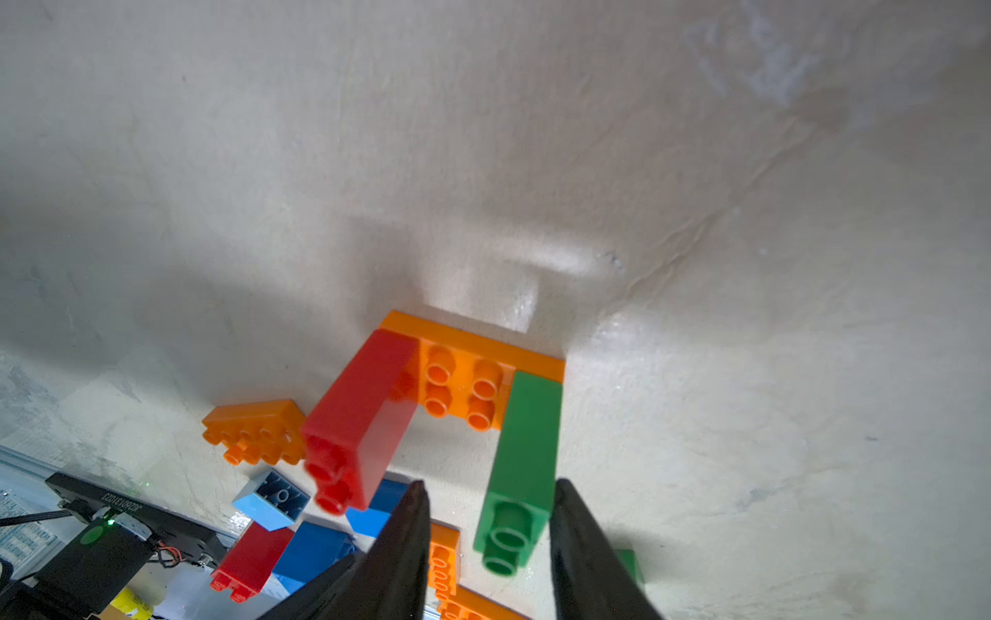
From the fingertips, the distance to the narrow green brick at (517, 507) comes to 0.5 in.
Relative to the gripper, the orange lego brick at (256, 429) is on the left.
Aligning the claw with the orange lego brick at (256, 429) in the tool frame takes 4.7 in to the left and 1.7 in down.
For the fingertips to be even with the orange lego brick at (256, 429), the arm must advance 2.7 in.
